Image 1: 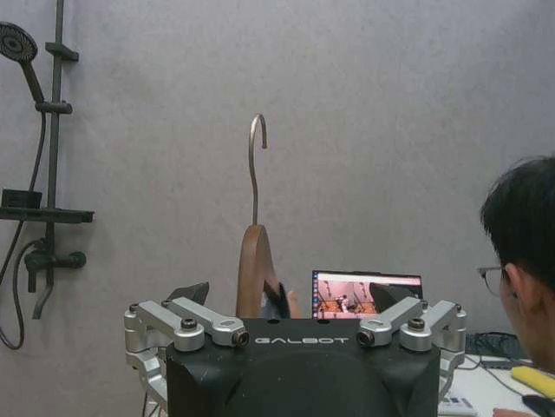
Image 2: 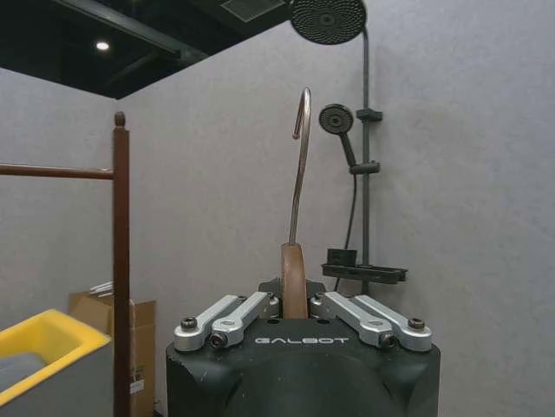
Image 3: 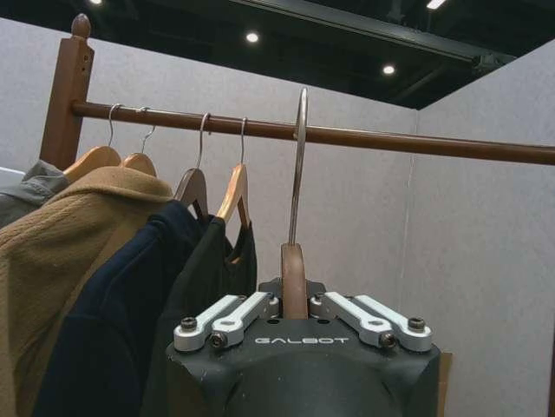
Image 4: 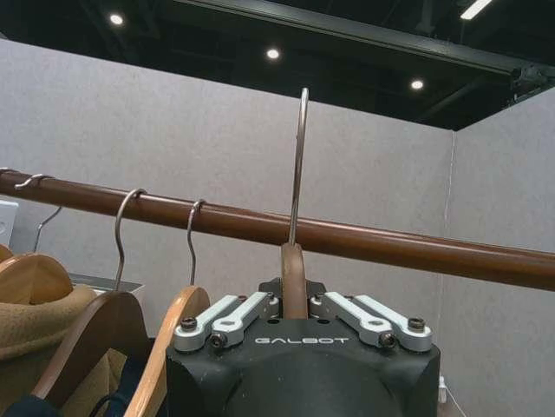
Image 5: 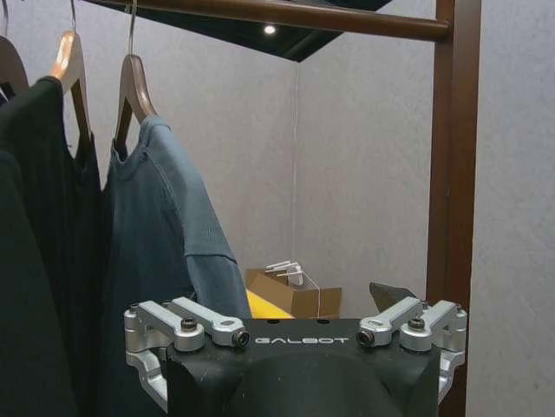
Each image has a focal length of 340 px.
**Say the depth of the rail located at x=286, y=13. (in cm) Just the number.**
41

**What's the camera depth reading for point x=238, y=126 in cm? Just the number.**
214

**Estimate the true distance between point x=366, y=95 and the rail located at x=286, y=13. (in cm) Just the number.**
113

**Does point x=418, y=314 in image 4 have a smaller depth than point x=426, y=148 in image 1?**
No.

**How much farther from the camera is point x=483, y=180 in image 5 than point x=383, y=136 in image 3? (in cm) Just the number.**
60

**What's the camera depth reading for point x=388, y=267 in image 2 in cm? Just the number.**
121

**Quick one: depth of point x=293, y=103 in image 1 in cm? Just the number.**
121

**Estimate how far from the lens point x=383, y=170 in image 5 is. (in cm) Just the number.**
137

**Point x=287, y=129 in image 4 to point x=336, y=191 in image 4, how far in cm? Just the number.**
45

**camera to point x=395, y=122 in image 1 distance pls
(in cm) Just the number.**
122

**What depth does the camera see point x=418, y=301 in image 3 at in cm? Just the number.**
190

